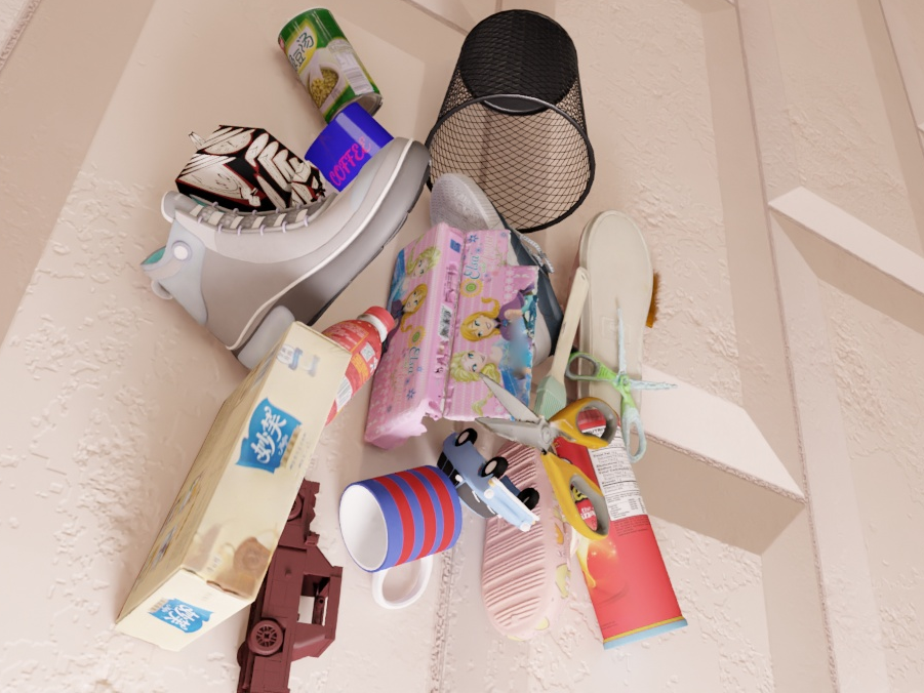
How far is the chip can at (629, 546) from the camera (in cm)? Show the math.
Edges: (562, 439), (626, 643)
True size parallel to the image plane ≈ 20.6 cm
Size in the image = √((626 - 562)² + (643 - 439)²) = 214 px
Focal length ≈ 940 px
Distance from the camera = focal length × true size / size in the image = 940 × 20.6 / 214 = 90.5 cm
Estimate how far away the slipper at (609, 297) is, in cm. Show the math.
Edges: (620, 211), (617, 411)
True size parallel to the image plane ≈ 22.7 cm
Size in the image = √((620 - 617)² + (411 - 211)²) = 200 px
Distance from the camera = focal length × true size / size in the image = 940 × 22.7 / 200 = 106.7 cm
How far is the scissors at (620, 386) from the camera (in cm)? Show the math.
Edges: (572, 354), (646, 451)
True size parallel to the image plane ≈ 13.2 cm
Size in the image = √((646 - 572)² + (451 - 354)²) = 122 px
Distance from the camera = focal length × true size / size in the image = 940 × 13.2 / 122 = 101.7 cm
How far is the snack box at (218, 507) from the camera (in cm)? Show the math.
Edges: (318, 332), (166, 650)
True size parallel to the image plane ≈ 25.6 cm
Size in the image = √((318 - 166)² + (650 - 332)²) = 352 px
Distance from the camera = focal length × true size / size in the image = 940 × 25.6 / 352 = 68.4 cm
